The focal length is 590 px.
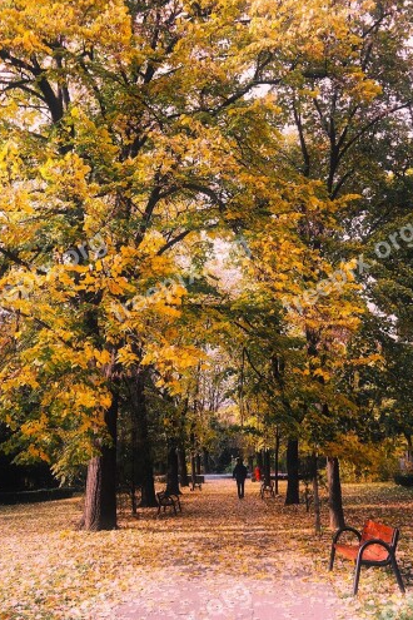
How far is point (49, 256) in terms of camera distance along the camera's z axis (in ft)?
32.2

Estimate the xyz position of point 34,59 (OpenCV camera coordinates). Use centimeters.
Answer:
(-321, -467, 1106)

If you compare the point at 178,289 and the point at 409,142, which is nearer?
the point at 178,289

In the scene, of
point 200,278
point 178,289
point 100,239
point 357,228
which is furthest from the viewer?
point 357,228

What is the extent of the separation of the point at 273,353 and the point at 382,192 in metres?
6.74

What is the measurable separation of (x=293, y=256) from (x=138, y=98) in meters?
3.82

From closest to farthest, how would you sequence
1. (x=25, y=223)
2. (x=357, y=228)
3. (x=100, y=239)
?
(x=100, y=239) → (x=25, y=223) → (x=357, y=228)

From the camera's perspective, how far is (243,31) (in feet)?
35.2

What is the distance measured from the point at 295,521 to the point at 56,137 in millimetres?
11202

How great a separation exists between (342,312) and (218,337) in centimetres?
332

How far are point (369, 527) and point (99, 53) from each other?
9.64 m

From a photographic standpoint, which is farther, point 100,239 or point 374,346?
point 374,346

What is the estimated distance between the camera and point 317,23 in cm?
1047

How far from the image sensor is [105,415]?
1357 cm

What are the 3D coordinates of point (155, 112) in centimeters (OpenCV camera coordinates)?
(-93, -364, 1087)

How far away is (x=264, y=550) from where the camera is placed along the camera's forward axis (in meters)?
10.8

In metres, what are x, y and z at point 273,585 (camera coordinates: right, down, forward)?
(0.89, 3.65, 7.73)

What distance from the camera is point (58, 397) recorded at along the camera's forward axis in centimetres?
744

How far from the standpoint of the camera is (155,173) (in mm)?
11593

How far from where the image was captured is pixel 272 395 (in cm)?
1100

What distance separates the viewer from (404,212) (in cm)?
1507

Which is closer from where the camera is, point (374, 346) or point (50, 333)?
point (50, 333)

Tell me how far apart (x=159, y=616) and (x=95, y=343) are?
4.53 metres
